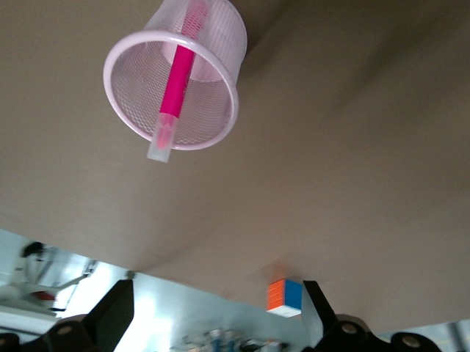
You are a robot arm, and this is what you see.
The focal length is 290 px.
| fingertip-to-marker at pixel <179, 80> distance (m) | 0.127 |
